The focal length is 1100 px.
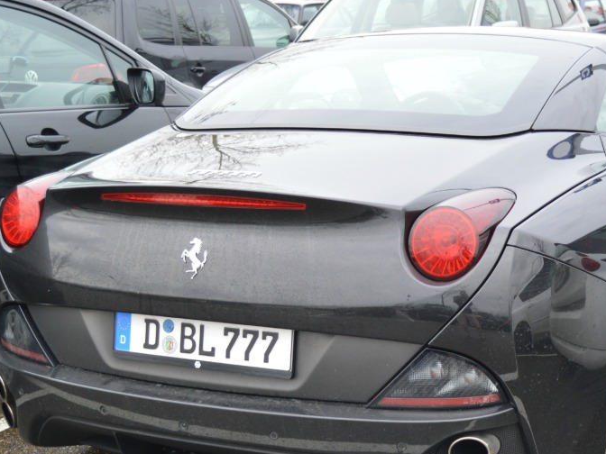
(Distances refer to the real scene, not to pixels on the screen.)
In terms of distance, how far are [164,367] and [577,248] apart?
1.08 meters

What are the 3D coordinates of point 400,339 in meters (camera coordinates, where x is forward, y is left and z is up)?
(2.55, -0.23, -0.26)

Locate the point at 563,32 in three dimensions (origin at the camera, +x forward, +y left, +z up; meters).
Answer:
(3.87, -0.92, 0.69)

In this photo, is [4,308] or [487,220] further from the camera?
[4,308]

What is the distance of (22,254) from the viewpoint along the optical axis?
3.08m

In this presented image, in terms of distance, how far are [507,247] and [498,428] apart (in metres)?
0.43

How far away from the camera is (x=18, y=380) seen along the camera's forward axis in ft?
9.99

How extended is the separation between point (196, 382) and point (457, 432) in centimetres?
67

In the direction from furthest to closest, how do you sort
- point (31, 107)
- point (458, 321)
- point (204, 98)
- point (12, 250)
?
point (31, 107) > point (204, 98) > point (12, 250) > point (458, 321)

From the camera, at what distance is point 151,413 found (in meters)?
2.78

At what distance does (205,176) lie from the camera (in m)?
2.89

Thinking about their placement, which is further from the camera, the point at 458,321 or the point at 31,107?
the point at 31,107

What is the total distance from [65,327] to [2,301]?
28 centimetres

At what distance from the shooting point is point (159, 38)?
9.71 meters

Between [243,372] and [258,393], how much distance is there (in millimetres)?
65

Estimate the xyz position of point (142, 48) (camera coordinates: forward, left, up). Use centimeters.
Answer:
(951, 134, 150)

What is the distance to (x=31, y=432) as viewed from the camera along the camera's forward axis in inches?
121

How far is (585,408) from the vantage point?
2714 mm

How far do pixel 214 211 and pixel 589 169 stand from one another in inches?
41.9

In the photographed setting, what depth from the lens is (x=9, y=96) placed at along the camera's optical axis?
15.3 ft

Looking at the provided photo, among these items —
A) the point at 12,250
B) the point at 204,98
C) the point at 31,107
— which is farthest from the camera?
the point at 31,107

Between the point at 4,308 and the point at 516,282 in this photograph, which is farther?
the point at 4,308

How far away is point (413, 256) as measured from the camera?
2569 millimetres
